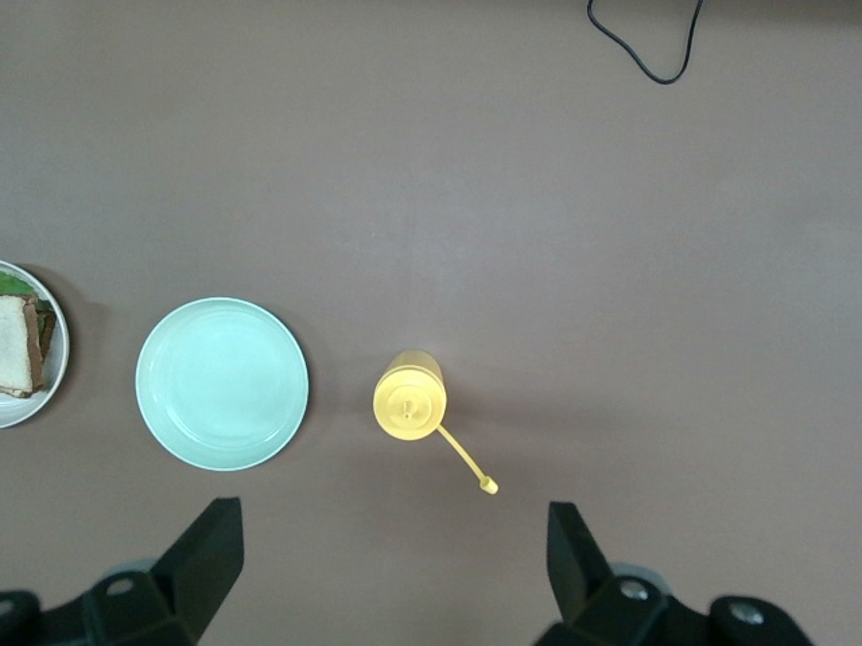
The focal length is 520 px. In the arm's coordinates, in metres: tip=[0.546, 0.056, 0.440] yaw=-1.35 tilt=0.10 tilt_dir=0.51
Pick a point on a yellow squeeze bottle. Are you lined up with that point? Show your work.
Yellow squeeze bottle: at (408, 393)
Spot straight below the gripper: (427, 389)
Offset right in the image ≈ -0.016 m
Offset up in the image ≈ -0.004 m
Image right, in the arm's axes = (cos(yaw), sin(yaw)) = (cos(-1.35), sin(-1.35)) = (0.219, -0.976)
Image up, in the arm's axes = (-sin(yaw), cos(yaw)) = (0.976, 0.219)
Move = offset right × image right + offset up × image up = -0.016 × (0.219, -0.976) + (-0.004) × (0.976, 0.219) = (-0.007, 0.015) m
Target = tip + move = (0.546, 0.056) + (-0.007, 0.015) = (0.539, 0.071) m
Length of the move = √((-0.007)² + 0.015²) = 0.017 m
Lined up (within 0.02 m)? 0.017 < 0.02, so yes
